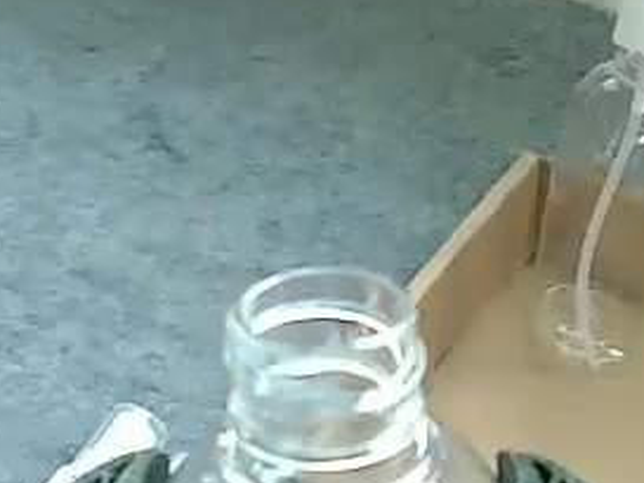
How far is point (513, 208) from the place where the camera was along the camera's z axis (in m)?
0.336

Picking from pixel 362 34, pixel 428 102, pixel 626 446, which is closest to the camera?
pixel 626 446

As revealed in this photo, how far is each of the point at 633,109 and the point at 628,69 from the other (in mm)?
11

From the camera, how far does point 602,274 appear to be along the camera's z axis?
30.2 centimetres

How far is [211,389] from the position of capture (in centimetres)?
32.1

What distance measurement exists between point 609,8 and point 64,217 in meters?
0.264

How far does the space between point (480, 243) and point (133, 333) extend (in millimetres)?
113

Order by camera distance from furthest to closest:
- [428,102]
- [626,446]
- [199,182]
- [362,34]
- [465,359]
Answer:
1. [362,34]
2. [428,102]
3. [199,182]
4. [465,359]
5. [626,446]

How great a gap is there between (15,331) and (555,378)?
169 mm

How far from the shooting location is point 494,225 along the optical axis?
1.069 ft

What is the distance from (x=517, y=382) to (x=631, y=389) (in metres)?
0.034

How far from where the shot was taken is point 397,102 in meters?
0.431

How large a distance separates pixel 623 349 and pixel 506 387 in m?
0.038

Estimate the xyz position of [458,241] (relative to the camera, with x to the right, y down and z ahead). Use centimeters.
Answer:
(4.0, 0.0, 31.1)

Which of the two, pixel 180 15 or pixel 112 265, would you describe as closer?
pixel 112 265

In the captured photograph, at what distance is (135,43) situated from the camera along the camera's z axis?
1.508ft

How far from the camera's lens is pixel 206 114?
42.3 centimetres

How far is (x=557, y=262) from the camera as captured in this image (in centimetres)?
31.2

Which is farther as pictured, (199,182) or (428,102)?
(428,102)

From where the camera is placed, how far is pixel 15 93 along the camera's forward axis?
0.433m

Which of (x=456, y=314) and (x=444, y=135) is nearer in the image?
(x=456, y=314)

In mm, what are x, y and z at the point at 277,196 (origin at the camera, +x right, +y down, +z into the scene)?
(-16, -16, 387)

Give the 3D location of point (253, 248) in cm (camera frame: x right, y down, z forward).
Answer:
(-2.3, 0.2, 36.6)
